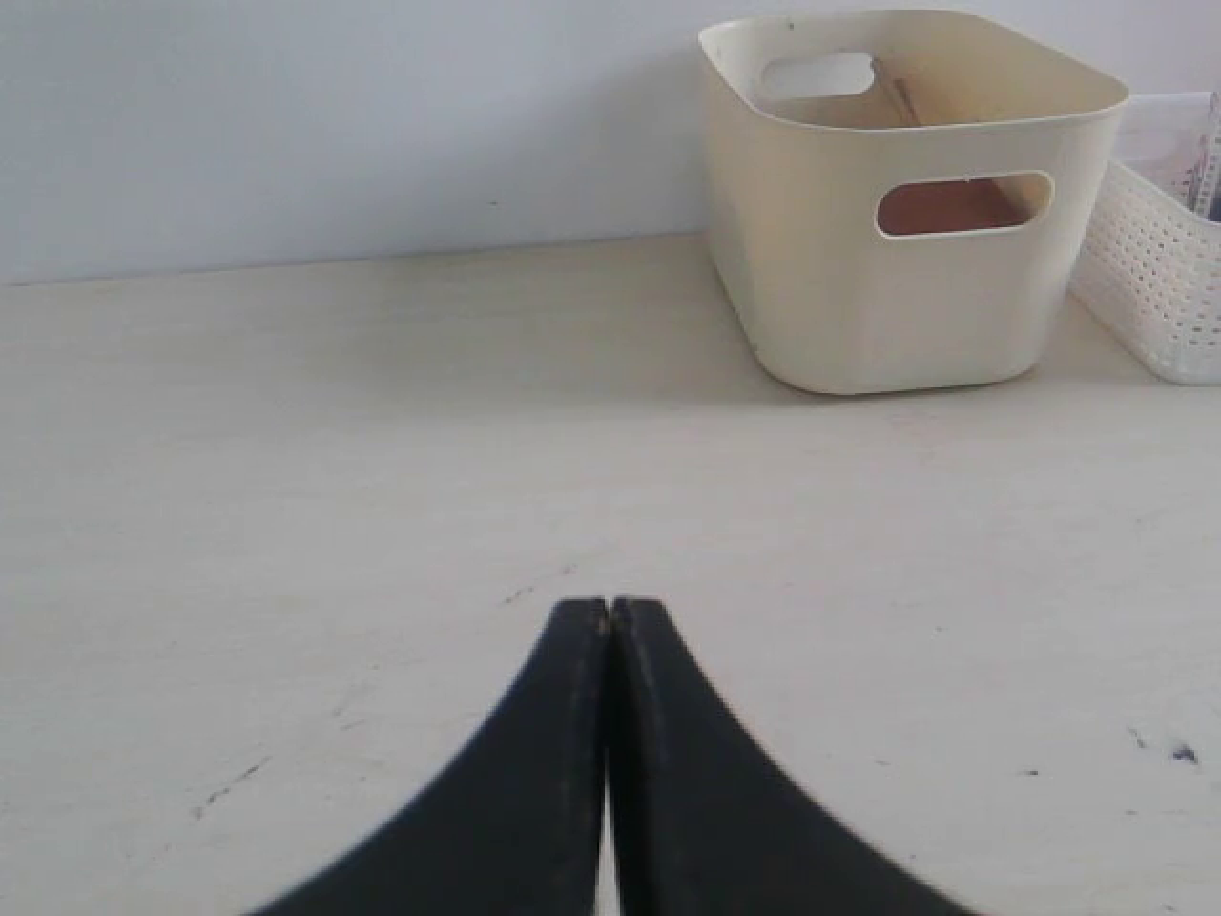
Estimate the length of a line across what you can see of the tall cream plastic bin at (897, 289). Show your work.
True size ≈ 21.3 cm
Opposite edges: (711, 210), (1097, 191)
Size in pixels = √((1097 - 711)² + (210 - 191)²) = 386 px
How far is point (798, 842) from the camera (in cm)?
6.7
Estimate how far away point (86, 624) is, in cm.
37.8
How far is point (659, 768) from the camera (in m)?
0.08
